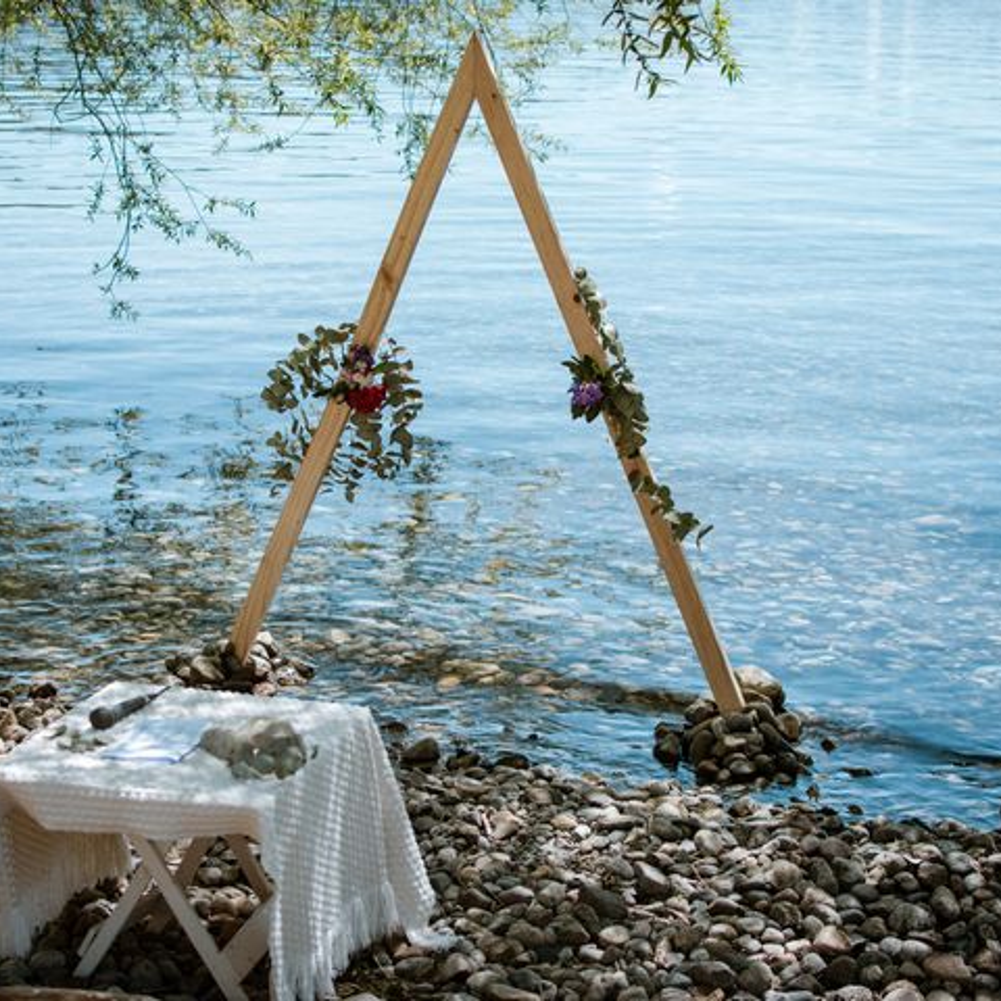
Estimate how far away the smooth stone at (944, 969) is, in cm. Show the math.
Edge pixels: (923, 964), (972, 970)
Real span: about 11.5 cm
Span in pixels = sqrt((972 - 923)^2 + (970 - 964)^2) = 49 px
Focal length: about 1890 px
Distance from the camera = focal length * real span / span in pixels = 1890 * 11.5 / 49 = 443.6 cm
